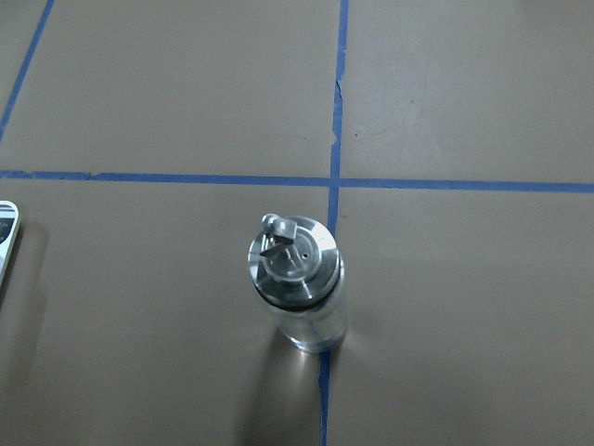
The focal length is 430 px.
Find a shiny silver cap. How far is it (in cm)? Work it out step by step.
Position in the image: (293, 257)
Edges: (289, 310), (298, 216)
Size in pixels = sqrt((298 - 289)^2 + (310 - 216)^2) = 94 px
Physical size ≈ 5.3 cm
Depth = focal length * physical size / size in pixels = 430 * 5.3 / 94 = 24.2 cm
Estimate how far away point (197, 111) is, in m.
0.490
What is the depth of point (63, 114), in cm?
50.6
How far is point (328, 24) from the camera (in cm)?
52.5
